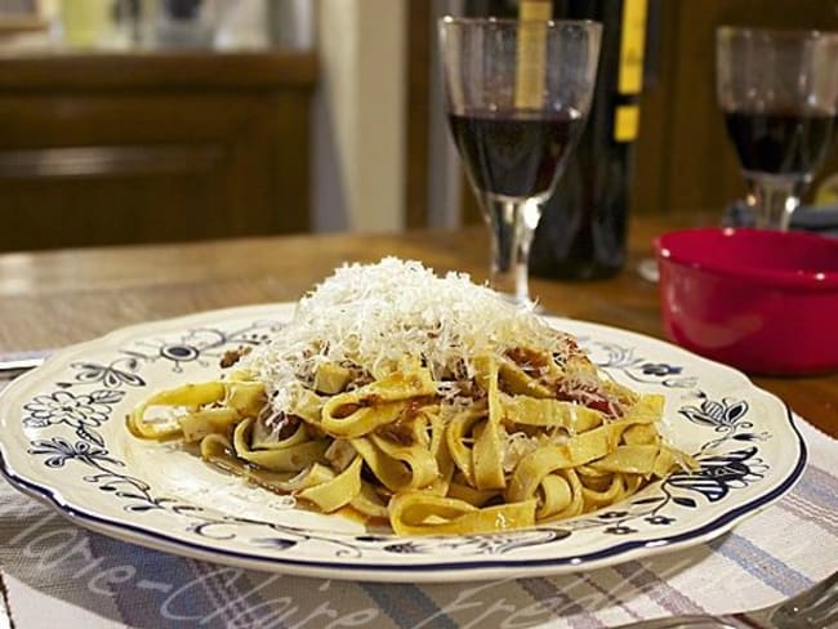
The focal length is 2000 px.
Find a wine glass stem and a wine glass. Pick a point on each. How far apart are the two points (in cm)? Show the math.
Wine glass stem: at (511, 245), depth ≈ 96.1 cm
Wine glass: at (517, 123), depth ≈ 92.8 cm
Offset across the image ≈ 5.6 cm
Depth offset = 96.1 − 92.8 = 3.3 cm
Total distance = √(offset across the image² + depth offset²) = √(5.6² + 3.3²) = 6.5 cm
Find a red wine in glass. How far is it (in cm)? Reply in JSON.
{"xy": [515, 148], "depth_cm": 92.7}
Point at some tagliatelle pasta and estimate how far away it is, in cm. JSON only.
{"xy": [422, 409], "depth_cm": 73.3}
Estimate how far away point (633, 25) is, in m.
1.05
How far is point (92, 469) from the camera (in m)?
0.71
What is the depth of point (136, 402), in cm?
79.5
